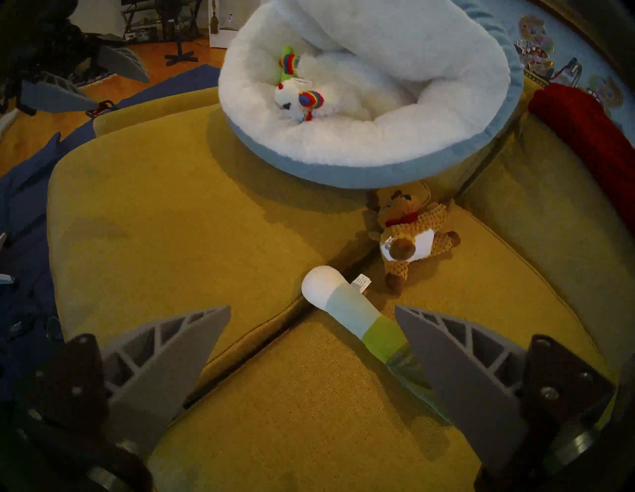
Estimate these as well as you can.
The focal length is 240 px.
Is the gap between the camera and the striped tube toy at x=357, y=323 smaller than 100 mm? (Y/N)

N.

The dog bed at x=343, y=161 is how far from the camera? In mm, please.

Around 302 mm.

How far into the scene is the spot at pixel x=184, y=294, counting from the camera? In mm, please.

Around 285 mm.

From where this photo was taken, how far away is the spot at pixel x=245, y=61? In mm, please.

Around 417 mm.

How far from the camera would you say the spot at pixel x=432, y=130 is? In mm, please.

Around 272 mm.

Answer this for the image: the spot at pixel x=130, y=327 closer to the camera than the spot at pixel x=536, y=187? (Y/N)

Y.

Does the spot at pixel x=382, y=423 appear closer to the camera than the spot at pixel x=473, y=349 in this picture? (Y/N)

N.

